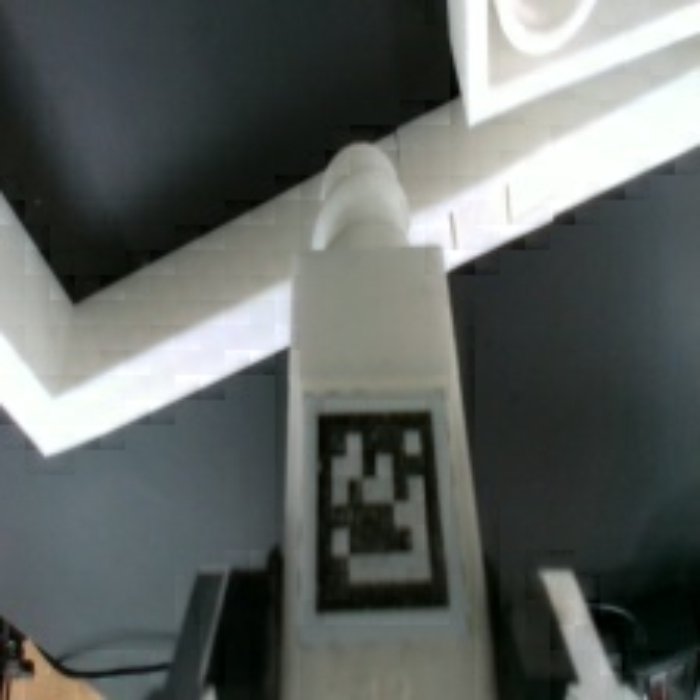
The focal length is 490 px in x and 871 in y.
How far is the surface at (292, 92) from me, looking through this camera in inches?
7.2 in

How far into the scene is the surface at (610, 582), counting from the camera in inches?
15.3 in

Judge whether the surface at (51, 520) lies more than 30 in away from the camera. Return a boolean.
False

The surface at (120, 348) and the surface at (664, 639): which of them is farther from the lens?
The surface at (664, 639)

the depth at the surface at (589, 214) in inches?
8.6 in

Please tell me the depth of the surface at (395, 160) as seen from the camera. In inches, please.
7.5 in

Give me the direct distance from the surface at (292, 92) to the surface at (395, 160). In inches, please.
1.6 in

